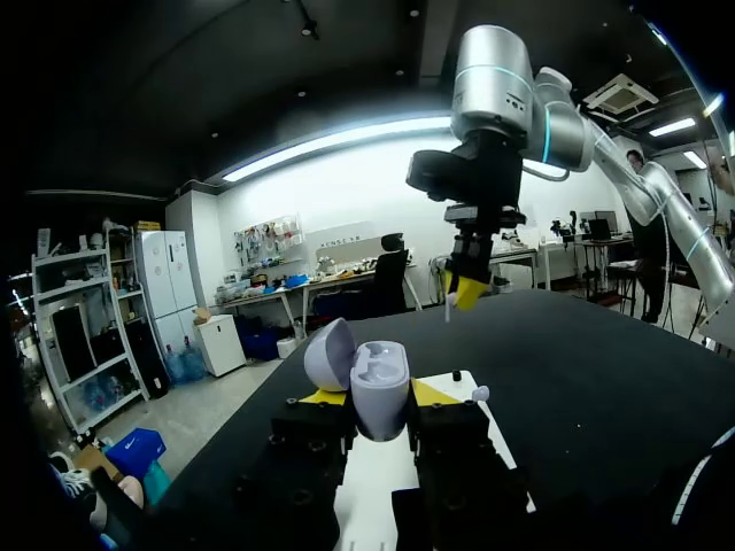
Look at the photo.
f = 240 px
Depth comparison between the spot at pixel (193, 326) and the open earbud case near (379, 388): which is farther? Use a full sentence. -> Comparing the spot at pixel (193, 326) with the open earbud case near (379, 388), the object at greater depth is the spot at pixel (193, 326).
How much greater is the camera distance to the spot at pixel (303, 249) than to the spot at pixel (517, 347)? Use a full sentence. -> The difference in camera distance, the spot at pixel (303, 249) minus the spot at pixel (517, 347), is 2.80 meters.
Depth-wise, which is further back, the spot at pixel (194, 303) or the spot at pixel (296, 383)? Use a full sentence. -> Between the spot at pixel (194, 303) and the spot at pixel (296, 383), the greater distance from the camera belongs to the spot at pixel (194, 303).
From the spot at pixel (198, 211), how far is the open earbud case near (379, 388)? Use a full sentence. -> From the spot at pixel (198, 211) to the open earbud case near (379, 388) it is 3.99 meters.
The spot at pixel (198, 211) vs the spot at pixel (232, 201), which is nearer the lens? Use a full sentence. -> Out of the spot at pixel (198, 211) and the spot at pixel (232, 201), closest to the camera is the spot at pixel (198, 211).
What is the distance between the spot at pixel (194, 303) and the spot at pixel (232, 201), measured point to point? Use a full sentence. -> The actual distance between the spot at pixel (194, 303) and the spot at pixel (232, 201) is close to 1.70 meters.
